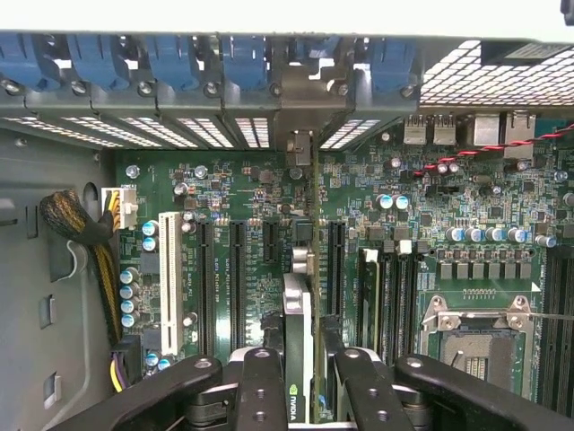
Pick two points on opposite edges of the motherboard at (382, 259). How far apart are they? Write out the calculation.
True size ≈ 27.4 cm
Edge pixels: (120, 243), (545, 270)
Size in pixels = √((545 − 120)² + (270 − 243)²) = 426 px
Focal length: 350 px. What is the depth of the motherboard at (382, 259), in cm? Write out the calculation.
Depth = focal length × true size ÷ size in pixels = 350 × 27.4 ÷ 426 = 22.5 cm
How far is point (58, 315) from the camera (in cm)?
17.1
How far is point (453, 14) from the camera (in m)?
0.07
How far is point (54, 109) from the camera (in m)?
0.11
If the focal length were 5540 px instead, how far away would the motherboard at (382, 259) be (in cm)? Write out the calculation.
Depth = focal length × true size ÷ size in pixels = 5540 × 27.4 ÷ 426 = 356.3 cm
